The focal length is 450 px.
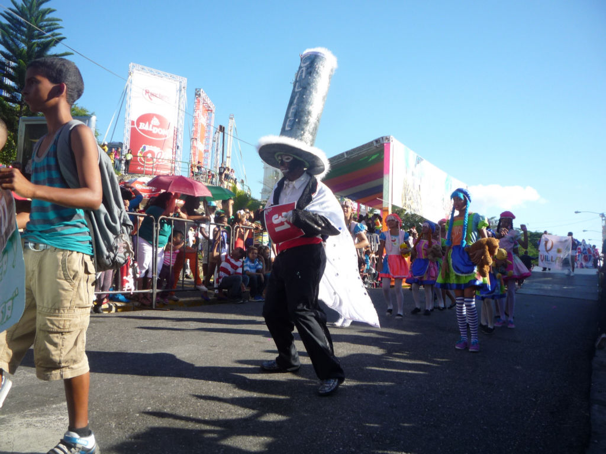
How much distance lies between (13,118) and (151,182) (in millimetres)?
24239

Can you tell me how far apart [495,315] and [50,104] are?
25.2 feet

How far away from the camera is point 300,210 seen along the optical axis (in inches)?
137

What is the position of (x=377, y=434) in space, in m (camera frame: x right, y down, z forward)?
(0.44, 1.23, 2.64)

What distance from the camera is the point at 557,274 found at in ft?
83.3

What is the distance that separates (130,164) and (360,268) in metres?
32.3

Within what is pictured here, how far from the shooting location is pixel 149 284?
7391 mm

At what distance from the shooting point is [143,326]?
5582mm

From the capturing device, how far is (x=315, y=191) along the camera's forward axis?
3.72 m

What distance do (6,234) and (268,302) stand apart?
6.86 feet

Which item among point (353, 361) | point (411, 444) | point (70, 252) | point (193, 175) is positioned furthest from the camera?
point (193, 175)

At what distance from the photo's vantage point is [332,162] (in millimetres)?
18391

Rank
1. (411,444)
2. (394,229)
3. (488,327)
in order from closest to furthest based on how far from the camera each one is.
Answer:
1. (411,444)
2. (488,327)
3. (394,229)

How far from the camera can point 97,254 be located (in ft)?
7.20

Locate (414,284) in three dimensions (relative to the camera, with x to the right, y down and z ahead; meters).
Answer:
(2.13, 1.10, 8.50)

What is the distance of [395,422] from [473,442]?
1.55 feet

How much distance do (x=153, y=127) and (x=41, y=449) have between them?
46.5 m

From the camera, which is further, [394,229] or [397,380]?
[394,229]

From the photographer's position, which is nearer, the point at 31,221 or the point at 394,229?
the point at 31,221

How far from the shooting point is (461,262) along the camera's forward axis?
17.9 feet

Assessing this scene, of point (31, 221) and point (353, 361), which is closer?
point (31, 221)

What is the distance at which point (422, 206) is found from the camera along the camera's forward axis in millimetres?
20922

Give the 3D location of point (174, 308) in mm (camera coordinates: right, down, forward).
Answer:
(-2141, 1369, 7438)
